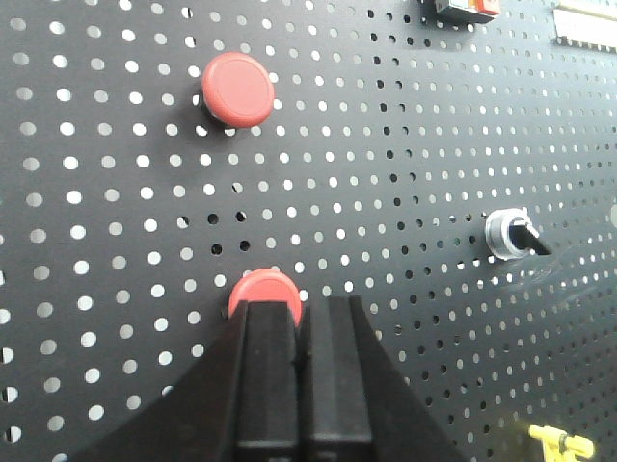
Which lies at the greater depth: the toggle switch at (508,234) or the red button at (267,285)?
the toggle switch
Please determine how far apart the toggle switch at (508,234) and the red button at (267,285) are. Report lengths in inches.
7.5 in
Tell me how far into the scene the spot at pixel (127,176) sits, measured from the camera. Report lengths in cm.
22.6 cm
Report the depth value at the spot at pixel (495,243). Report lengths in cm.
34.0 cm
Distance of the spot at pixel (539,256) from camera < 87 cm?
yes
